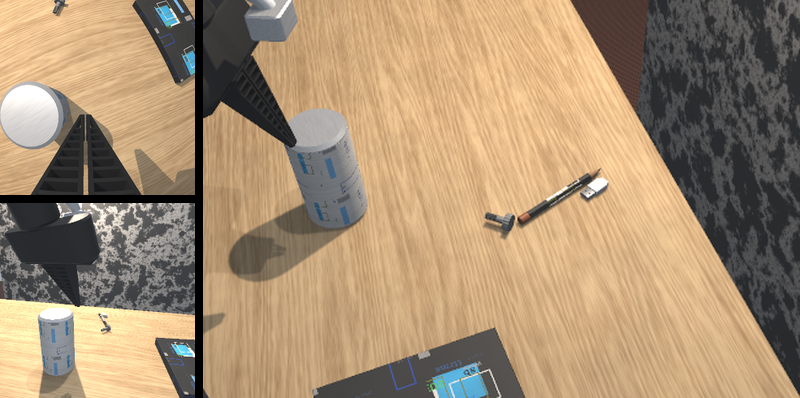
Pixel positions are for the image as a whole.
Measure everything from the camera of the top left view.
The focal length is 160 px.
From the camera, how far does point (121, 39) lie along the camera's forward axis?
0.274 meters

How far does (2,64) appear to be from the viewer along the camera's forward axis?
24.6cm

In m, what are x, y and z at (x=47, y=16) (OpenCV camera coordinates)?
(-0.090, -0.148, 0.257)

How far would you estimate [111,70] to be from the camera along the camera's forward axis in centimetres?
27.1

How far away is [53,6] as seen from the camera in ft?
0.847

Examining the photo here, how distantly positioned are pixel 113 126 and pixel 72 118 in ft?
0.232

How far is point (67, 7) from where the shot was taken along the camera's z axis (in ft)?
0.858

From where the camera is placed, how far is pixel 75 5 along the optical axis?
0.263m

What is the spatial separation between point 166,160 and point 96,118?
0.169 metres

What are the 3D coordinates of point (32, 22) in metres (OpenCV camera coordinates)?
(-0.116, -0.137, 0.253)

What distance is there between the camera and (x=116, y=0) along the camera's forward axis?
0.274 m

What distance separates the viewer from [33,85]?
13.7cm

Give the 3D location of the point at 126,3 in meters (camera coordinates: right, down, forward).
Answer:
(0.059, -0.185, 0.276)

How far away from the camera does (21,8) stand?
0.820 feet
